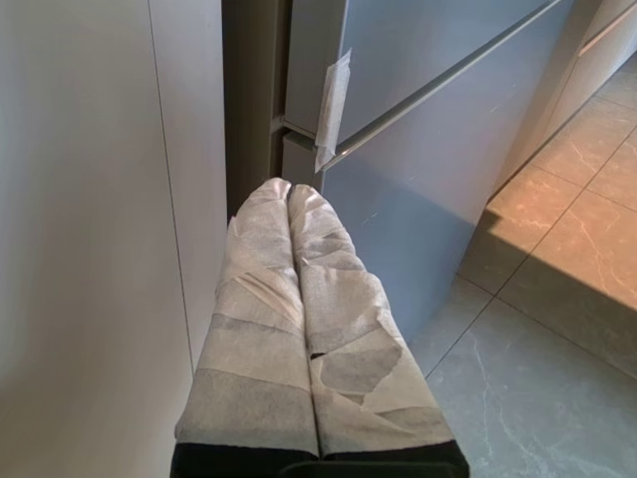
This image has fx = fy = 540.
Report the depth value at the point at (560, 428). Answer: The point at (560, 428) sits about 46.6 inches away.
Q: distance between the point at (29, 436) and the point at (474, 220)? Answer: I'd say 33.7 inches.
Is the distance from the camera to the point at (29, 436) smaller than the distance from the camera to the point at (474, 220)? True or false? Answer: True.
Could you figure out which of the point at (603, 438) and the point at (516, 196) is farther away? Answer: The point at (516, 196), it's more distant.
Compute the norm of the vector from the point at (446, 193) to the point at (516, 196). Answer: Best guess: 35.9 inches.
